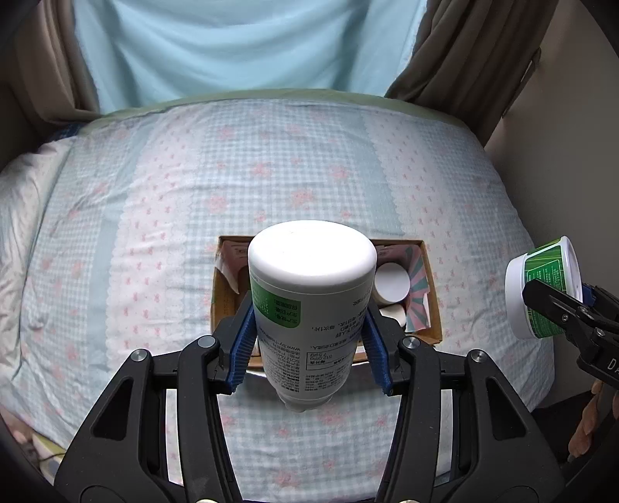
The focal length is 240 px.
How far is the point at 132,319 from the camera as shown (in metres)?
0.323

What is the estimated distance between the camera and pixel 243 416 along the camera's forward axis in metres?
0.286

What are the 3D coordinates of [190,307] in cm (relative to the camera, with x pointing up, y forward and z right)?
(-12.0, 35.6, -20.2)

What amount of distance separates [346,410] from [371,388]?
0.056 meters

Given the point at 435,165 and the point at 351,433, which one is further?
the point at 435,165

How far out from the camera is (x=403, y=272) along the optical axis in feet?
1.270

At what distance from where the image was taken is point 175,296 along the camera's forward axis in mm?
357

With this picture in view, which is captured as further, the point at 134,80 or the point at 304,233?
the point at 134,80

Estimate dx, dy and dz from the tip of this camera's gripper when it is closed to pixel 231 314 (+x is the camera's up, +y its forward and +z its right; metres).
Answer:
(-0.081, 0.199, -0.116)

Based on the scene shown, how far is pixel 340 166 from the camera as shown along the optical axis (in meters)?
0.519

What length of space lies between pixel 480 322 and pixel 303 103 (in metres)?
0.717

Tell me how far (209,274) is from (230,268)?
7.4 cm

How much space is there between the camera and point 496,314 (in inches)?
16.04

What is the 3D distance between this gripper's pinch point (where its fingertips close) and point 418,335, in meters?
0.302

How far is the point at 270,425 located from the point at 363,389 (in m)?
0.164

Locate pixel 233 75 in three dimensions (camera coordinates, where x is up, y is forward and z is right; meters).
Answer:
(0.626, 0.737, -0.295)

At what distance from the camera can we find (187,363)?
62 millimetres

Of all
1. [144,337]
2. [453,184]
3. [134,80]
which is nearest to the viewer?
[144,337]

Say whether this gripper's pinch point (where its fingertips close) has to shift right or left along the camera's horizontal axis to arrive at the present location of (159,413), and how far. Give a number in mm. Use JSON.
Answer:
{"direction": "left", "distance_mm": 49}

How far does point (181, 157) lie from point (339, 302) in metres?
0.555

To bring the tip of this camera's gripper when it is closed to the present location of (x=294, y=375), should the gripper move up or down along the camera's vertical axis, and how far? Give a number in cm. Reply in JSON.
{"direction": "down", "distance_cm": 2.3}

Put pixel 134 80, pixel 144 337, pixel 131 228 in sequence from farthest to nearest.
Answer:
pixel 134 80, pixel 131 228, pixel 144 337

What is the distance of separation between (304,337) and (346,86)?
1035mm

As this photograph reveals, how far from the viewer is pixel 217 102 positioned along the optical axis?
57.2 cm

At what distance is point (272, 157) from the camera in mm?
508

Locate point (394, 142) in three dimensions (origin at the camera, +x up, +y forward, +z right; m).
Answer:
(0.256, 0.583, 0.231)

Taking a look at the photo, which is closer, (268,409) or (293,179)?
(268,409)
